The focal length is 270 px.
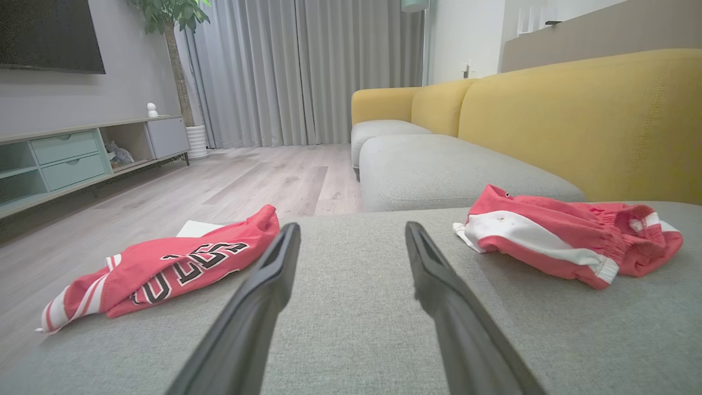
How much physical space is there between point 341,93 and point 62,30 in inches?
103.48

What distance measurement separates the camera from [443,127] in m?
1.831

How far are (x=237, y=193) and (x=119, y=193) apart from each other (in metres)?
0.952

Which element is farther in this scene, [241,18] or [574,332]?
[241,18]

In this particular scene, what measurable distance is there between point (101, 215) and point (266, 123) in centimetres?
241.6

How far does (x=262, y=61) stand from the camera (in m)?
3.367

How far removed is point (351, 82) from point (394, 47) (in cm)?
68.0

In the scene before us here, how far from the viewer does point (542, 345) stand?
0.210 meters

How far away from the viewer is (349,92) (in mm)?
3518

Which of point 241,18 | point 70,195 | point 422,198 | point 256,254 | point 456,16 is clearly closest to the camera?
point 256,254

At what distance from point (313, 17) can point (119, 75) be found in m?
2.177

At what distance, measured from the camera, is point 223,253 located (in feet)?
0.985

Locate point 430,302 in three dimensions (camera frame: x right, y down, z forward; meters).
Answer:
(0.024, 0.028, 0.081)

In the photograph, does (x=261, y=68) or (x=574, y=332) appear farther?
(x=261, y=68)

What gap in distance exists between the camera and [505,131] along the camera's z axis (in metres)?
1.122

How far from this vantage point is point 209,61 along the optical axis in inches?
131.82

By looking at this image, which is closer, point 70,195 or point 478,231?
point 478,231

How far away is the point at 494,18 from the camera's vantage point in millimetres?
1704

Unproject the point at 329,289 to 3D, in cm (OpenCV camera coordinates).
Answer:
(-2.3, 8.5, 28.5)

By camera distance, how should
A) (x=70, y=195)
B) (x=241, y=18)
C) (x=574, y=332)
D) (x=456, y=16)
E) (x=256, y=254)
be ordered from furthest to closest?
1. (x=241, y=18)
2. (x=456, y=16)
3. (x=70, y=195)
4. (x=256, y=254)
5. (x=574, y=332)

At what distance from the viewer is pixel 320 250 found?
1.190ft

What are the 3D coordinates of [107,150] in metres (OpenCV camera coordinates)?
(-1.929, -0.467, 2.055)

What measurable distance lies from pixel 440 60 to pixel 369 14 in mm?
1158
